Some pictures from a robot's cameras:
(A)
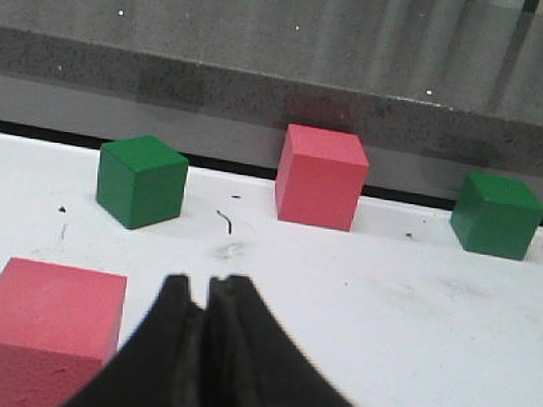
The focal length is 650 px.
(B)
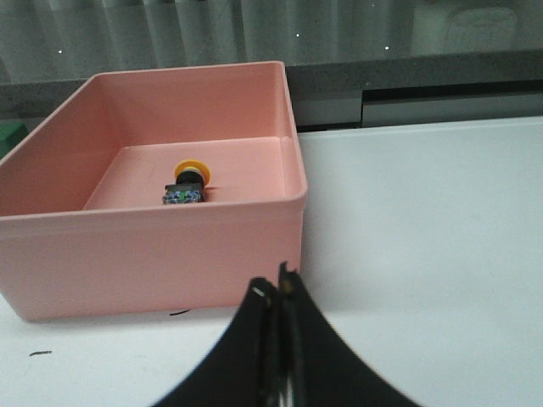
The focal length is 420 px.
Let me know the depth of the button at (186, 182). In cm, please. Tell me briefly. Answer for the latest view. The depth is 43.1 cm.
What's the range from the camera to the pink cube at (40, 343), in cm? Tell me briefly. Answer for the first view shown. 27.0 cm.
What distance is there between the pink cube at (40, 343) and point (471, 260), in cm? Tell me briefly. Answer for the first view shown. About 37.0 cm apart.
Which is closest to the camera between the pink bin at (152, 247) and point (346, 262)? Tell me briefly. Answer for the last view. The pink bin at (152, 247) is the nearer one.
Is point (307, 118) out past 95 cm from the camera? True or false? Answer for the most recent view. false
